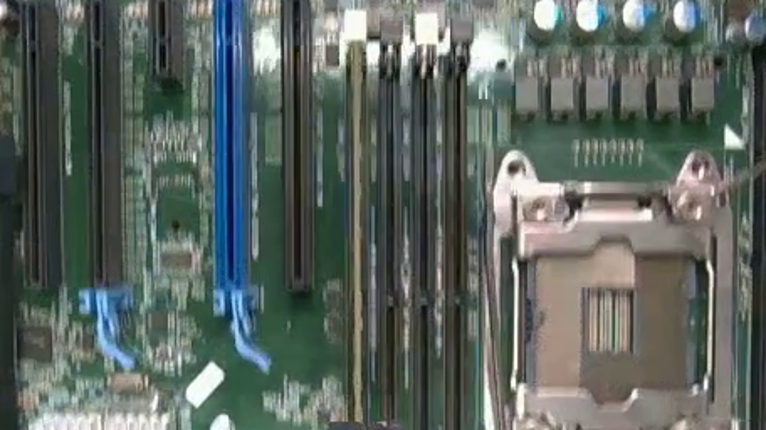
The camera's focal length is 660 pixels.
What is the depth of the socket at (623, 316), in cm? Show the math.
Physical size ≈ 6.8 cm
Edges: (512, 319), (733, 314)
Size in pixels = √((733 − 512)² + (319 − 314)²) = 221 px
Distance = focal length × physical size / size in pixels = 660 × 6.8 / 221 = 20.3 cm
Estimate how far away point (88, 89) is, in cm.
20.8
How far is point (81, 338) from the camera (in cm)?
21.4
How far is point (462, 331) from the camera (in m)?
0.206
